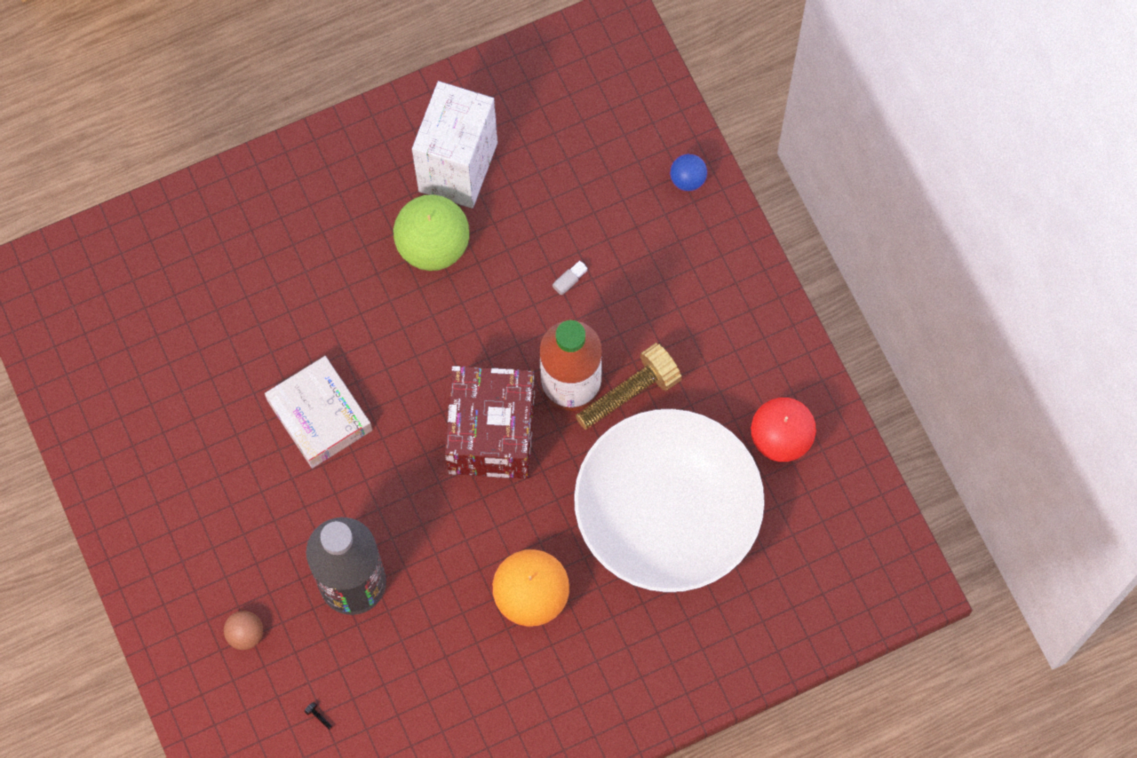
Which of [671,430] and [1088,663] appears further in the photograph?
[1088,663]

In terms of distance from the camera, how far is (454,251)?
8.693ft

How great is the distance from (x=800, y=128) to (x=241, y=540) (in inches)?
44.76

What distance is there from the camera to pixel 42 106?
3.589m

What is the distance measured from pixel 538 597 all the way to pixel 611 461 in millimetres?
180

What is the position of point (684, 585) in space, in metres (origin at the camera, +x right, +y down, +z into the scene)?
(0.118, 0.211, 2.551)

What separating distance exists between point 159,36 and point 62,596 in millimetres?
834

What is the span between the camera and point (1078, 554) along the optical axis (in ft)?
9.834

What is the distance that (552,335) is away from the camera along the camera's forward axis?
254.2 cm

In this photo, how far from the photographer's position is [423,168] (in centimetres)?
265.7

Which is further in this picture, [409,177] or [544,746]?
[409,177]

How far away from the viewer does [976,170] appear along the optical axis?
276.1 cm

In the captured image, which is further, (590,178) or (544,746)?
(590,178)

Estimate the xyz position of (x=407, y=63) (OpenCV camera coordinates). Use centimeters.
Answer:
(-23.3, -45.5, 360.8)

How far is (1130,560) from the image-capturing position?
9.259 ft

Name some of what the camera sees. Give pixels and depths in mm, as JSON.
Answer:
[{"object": "ball", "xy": [688, 172], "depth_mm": 2692}]

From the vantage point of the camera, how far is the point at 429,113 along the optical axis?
8.619 ft

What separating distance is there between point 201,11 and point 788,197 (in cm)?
89.4
